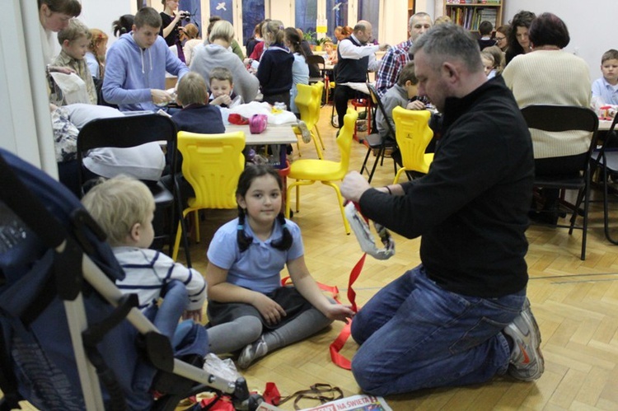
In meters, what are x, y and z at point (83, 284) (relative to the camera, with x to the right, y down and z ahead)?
(-0.45, 0.16, 1.17)

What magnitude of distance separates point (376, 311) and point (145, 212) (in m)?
1.17

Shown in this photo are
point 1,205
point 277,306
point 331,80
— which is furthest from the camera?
point 331,80

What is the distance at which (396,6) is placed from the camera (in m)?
11.4

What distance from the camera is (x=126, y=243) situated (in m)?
1.49

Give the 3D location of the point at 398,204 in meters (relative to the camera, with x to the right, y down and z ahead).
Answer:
(0.29, 0.00, 1.89)

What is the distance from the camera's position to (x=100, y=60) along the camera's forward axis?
5.00 m

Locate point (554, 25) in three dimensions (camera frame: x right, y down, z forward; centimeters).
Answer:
(140, -103, 337)

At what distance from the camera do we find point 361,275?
3113 millimetres

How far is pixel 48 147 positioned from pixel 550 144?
262 cm

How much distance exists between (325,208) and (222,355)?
2096 millimetres

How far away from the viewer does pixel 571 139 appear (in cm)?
334

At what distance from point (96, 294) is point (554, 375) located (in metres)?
1.77

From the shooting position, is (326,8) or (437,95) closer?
(437,95)

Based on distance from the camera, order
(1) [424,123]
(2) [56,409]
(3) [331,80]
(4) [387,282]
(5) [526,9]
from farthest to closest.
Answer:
(3) [331,80] > (5) [526,9] > (1) [424,123] > (4) [387,282] > (2) [56,409]

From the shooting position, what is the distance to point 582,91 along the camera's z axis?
3439 millimetres

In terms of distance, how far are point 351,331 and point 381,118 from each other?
254 cm

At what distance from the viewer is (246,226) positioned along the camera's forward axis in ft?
7.92

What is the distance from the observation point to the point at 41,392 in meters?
1.38

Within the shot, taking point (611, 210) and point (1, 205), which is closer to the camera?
point (1, 205)

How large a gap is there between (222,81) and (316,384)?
258cm

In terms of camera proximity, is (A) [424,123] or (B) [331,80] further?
(B) [331,80]

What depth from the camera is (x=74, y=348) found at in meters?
1.18
